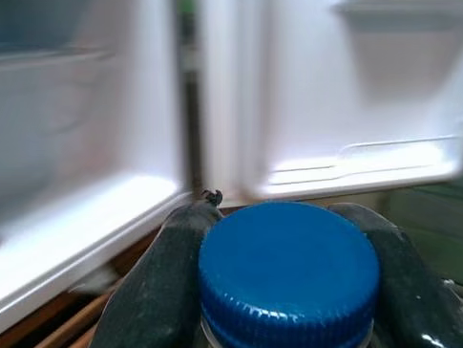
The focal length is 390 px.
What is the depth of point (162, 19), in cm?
45.4
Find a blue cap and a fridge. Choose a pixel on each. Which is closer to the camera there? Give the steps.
Blue cap: pixel (289, 271), depth ≈ 6.3 cm
Fridge: pixel (345, 64), depth ≈ 49.0 cm
Comparison: 6.3 < 49.0
Answer: blue cap
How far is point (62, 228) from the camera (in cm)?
47.2
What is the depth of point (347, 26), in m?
0.47
